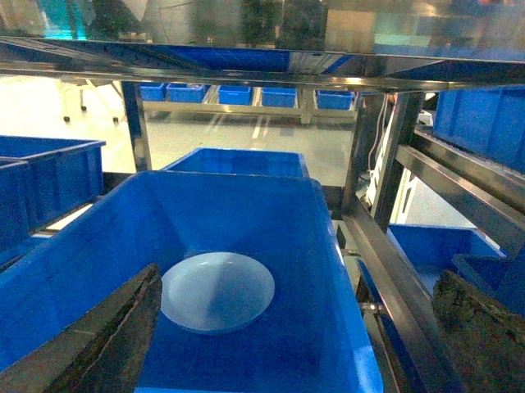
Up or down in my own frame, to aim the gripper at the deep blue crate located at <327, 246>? down
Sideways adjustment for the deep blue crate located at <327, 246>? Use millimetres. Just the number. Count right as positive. 58
